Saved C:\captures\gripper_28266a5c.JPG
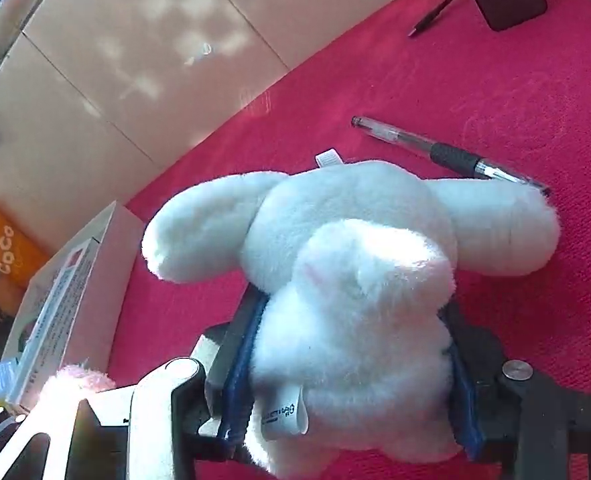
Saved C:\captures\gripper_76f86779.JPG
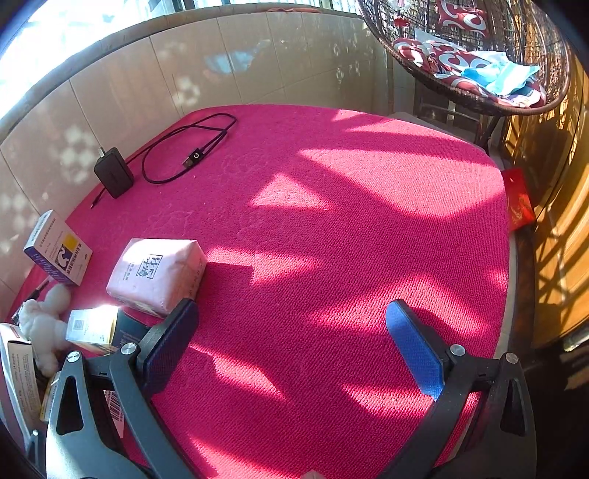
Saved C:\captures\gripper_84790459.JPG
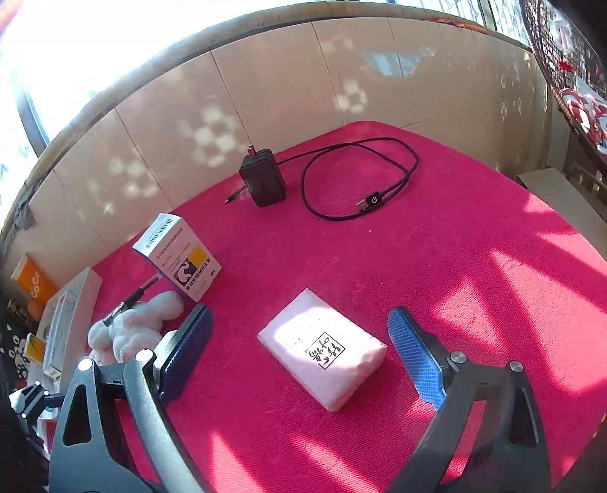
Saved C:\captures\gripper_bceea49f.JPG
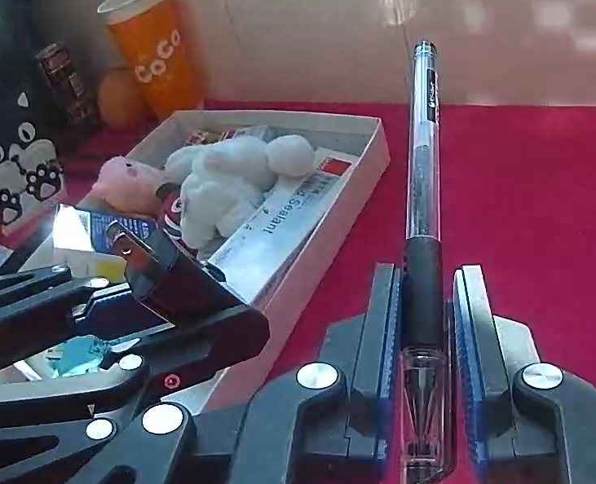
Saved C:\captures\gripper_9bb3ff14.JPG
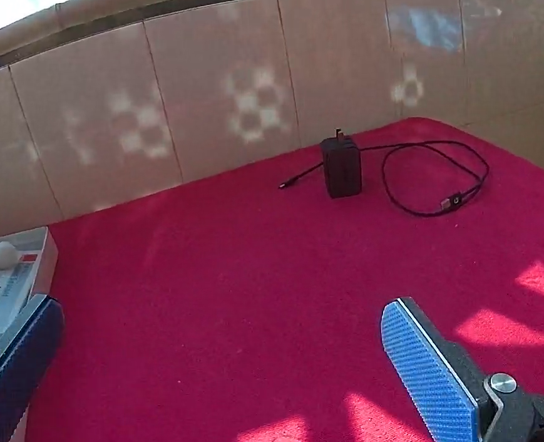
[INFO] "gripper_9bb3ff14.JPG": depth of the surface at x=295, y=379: 27 centimetres
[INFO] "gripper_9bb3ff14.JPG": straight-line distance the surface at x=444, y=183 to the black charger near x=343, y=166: 14 centimetres
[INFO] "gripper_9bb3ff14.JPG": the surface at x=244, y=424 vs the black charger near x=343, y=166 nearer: the surface at x=244, y=424
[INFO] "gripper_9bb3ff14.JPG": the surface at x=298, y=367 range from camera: 28 centimetres
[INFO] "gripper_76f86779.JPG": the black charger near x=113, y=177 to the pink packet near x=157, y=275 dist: 24 centimetres
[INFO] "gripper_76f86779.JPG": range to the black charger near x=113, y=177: 24 centimetres
